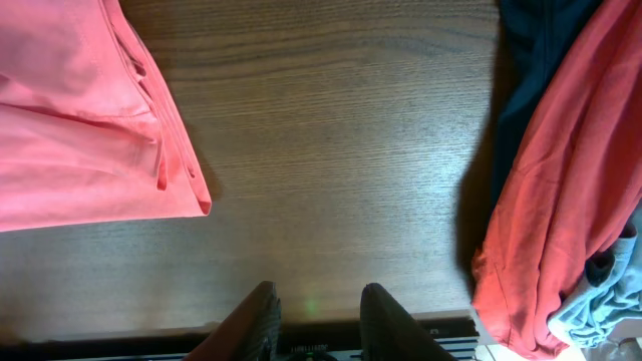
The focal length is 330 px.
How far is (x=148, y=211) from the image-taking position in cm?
29.2

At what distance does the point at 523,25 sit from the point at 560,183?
11.2 centimetres

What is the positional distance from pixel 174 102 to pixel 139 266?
198 mm

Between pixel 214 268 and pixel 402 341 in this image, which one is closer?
pixel 402 341

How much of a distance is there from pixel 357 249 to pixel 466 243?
0.349 feet

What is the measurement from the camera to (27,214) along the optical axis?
30.0 centimetres

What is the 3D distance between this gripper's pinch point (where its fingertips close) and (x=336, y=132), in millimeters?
171

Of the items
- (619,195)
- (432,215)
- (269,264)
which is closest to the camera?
(619,195)

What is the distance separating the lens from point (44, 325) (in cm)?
40.5

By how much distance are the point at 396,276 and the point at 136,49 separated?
0.306 m

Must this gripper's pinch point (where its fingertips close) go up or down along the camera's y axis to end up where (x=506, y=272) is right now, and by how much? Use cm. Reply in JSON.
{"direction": "down", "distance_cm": 4.4}

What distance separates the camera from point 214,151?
0.261 meters

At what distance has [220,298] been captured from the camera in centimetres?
36.9

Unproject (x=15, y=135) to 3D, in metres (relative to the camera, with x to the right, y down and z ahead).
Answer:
(-0.239, -0.034, 0.254)

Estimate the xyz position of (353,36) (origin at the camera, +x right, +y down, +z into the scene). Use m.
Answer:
(0.023, -0.093, 0.211)

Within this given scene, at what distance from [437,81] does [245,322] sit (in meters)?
0.211

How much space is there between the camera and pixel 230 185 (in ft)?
0.914

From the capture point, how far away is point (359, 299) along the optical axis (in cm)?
36.7

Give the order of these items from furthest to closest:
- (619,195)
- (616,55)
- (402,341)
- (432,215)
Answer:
(432,215), (619,195), (616,55), (402,341)

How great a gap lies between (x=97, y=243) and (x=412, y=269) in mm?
319

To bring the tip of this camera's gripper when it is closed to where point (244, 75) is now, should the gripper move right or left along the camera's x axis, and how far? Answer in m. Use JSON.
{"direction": "left", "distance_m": 0.051}

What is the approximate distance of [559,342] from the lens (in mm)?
319

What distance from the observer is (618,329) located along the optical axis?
0.345 meters

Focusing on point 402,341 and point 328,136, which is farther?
point 328,136

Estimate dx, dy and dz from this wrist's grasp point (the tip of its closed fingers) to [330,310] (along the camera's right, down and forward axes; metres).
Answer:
(0.015, 0.118, 0.284)

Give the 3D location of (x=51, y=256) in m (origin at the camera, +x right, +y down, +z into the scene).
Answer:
(-0.275, 0.079, 0.333)

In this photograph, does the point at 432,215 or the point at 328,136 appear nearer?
the point at 328,136
